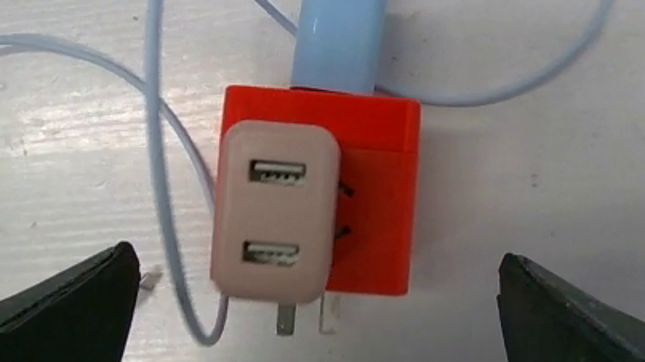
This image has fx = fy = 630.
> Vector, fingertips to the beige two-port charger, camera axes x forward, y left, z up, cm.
(-1.1, 0.9, 1.5)
